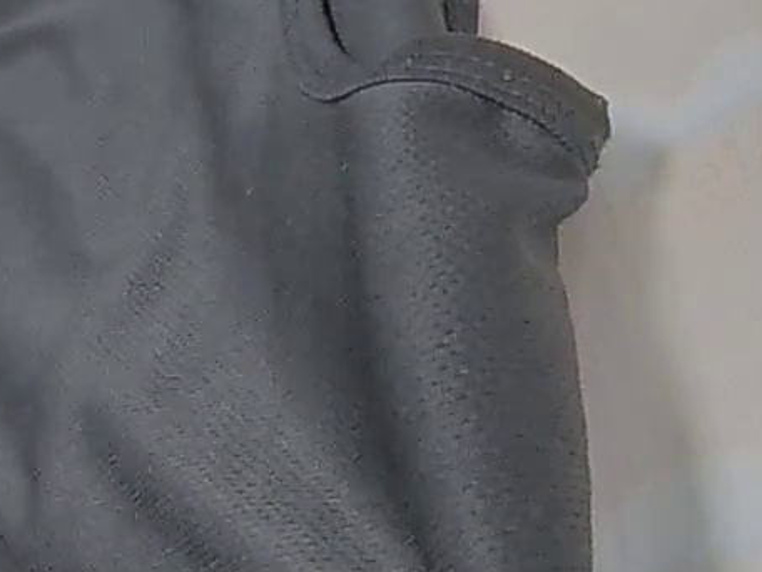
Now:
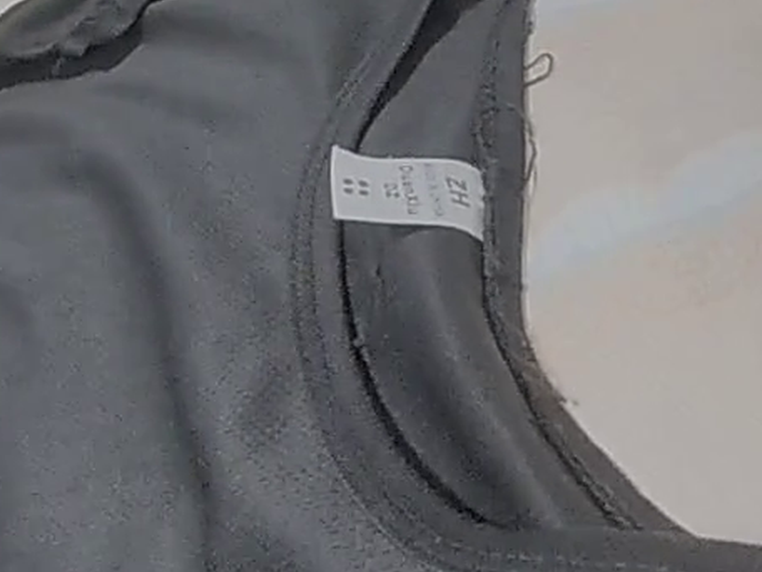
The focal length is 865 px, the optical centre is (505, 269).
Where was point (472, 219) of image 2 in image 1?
out of view
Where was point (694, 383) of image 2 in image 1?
out of view
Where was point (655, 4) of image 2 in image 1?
out of view
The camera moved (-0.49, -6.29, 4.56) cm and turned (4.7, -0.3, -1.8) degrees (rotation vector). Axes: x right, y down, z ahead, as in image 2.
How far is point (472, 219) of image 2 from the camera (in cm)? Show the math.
In image 1: out of view, so can't triangulate
Depth by eye ≈ 17.7 cm
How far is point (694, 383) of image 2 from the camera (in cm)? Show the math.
In image 1: out of view, so can't triangulate
Depth by eye ≈ 14.4 cm
